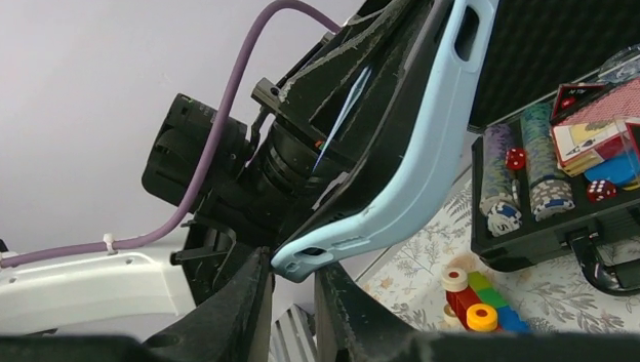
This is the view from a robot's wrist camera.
<question>Is distance camera to the spot at 594,94 smaller than 0.7 m?
A. Yes
B. No</question>
<answer>A</answer>
<question>What depth would a depth sensor at the camera report for the spot at 635,268?
A. 0.385 m
B. 0.229 m</question>
<answer>A</answer>
<question>Going by depth from the camera, is the spot at 503,277 the nearer one relative to the spot at 396,26?
A. No
B. Yes</question>
<answer>A</answer>
